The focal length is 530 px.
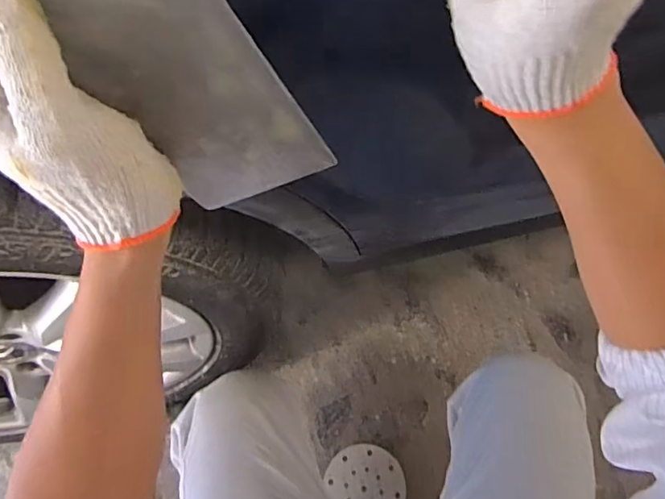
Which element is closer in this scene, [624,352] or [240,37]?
[240,37]

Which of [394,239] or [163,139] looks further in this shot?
[394,239]

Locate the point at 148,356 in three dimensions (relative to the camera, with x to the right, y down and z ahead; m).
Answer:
(-0.109, 0.064, 0.322)

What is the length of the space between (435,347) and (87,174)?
2.993 ft

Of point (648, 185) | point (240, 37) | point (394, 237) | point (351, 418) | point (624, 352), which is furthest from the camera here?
point (351, 418)

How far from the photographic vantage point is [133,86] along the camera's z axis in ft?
0.88

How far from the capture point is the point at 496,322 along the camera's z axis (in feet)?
3.56

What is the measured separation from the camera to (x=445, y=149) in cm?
60.4

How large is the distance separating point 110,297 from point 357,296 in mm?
860

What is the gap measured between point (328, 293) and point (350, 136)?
1.966 feet

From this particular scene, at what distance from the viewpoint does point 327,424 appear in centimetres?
99.3

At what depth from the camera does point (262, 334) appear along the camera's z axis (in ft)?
2.46

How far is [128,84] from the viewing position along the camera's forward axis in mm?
266

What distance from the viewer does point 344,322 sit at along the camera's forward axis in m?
1.09

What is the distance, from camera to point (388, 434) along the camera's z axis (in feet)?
3.23

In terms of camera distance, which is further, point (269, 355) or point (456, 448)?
point (269, 355)

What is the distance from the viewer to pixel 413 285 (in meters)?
1.11

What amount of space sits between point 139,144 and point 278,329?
0.85m

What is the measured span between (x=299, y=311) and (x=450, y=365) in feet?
1.06

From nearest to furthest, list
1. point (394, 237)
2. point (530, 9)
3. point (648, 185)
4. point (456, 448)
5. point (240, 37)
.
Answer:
point (530, 9) → point (240, 37) → point (648, 185) → point (394, 237) → point (456, 448)

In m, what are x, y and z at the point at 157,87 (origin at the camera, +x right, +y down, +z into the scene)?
(-0.089, -0.082, 0.270)

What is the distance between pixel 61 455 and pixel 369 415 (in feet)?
2.46

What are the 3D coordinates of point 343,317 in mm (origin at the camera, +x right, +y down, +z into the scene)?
(23, 140, 1099)
